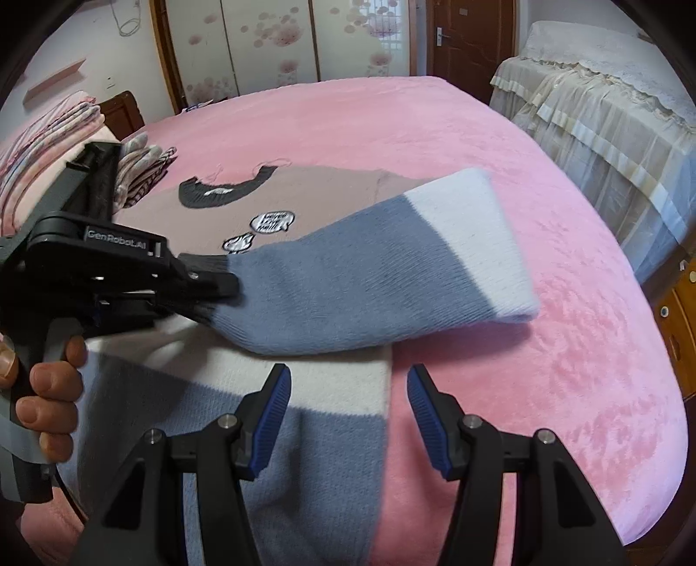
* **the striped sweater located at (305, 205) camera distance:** 26.7cm.
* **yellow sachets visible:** No.
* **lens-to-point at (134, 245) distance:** 8.2cm.
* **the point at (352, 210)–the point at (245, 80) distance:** 227.8cm.
